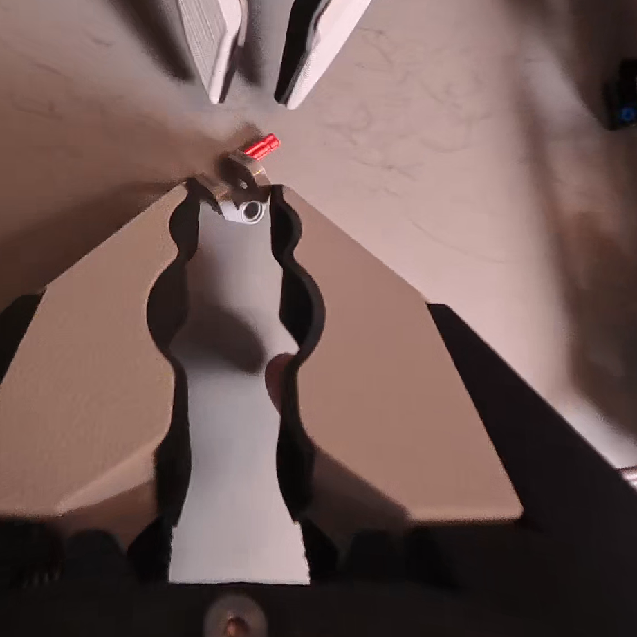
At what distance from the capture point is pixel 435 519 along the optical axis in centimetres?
6.9

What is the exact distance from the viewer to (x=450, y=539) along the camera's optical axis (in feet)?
0.222

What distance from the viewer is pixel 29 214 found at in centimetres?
13.5

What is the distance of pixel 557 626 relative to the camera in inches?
2.45

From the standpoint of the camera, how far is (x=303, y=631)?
2.15 inches

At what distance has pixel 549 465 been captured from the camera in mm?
76

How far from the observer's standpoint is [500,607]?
6.3 cm

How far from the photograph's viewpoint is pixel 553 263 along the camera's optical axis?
196 mm

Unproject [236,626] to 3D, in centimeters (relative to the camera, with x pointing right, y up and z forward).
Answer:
(-0.9, -2.8, 5.7)

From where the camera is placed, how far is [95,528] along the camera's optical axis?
6.5 centimetres
